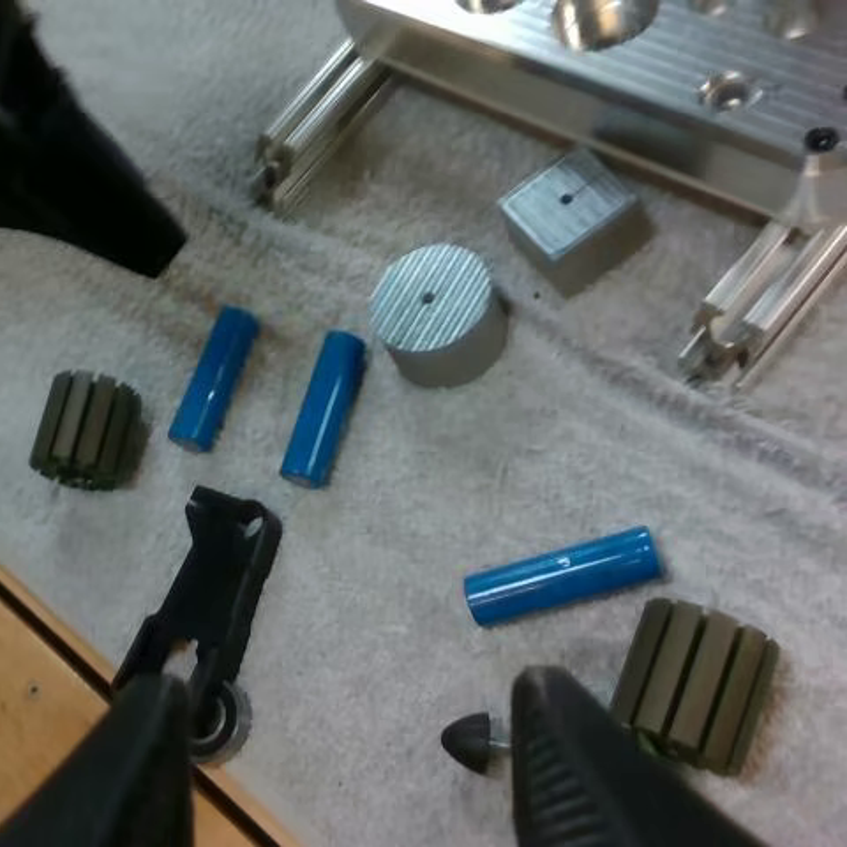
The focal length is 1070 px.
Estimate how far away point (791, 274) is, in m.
0.371
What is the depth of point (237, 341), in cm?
46.8
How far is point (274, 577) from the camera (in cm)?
42.2
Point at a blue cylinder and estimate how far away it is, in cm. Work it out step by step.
Pixel: (622, 560)
Endpoints: (469, 603), (655, 550)
Apparent size = sqrt((655 - 469)^2 + (603 - 550)^2) = 193 px
Actual size: about 6.4 cm
Depth = focal length * actual size / apparent size = 1070 * 6.4 / 193 = 35.5 cm
